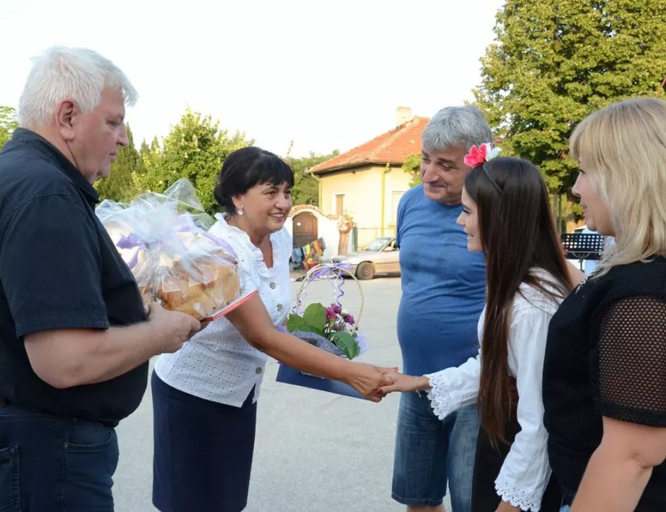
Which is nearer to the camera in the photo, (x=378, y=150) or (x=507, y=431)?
(x=507, y=431)

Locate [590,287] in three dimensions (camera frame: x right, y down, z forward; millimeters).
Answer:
(590, 72, 1314)

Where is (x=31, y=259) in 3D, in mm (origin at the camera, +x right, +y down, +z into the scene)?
(-723, 10, 1375)

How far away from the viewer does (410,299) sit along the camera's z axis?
107 inches

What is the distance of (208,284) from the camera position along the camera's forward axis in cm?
202

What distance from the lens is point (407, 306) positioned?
8.94 feet

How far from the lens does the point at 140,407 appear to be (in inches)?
215

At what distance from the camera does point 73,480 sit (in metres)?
1.61

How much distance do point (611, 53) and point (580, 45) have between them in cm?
106

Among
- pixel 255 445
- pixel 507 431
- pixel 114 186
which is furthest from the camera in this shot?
pixel 114 186

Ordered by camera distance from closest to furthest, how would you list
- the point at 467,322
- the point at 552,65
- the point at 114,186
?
1. the point at 467,322
2. the point at 552,65
3. the point at 114,186

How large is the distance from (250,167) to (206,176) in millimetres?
14511

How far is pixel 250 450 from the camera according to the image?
2.67 metres

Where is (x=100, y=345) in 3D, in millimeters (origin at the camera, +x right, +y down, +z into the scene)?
(-596, 229, 1469)

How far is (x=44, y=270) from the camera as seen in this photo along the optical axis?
1385 millimetres

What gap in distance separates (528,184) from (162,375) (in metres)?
1.74

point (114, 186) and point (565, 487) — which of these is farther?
point (114, 186)

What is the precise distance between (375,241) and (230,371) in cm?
1678

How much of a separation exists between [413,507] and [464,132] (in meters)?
1.77

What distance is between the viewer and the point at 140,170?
27.3 m

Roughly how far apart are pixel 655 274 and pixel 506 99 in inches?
837

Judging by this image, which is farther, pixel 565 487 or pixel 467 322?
pixel 467 322

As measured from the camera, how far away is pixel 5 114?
20422mm
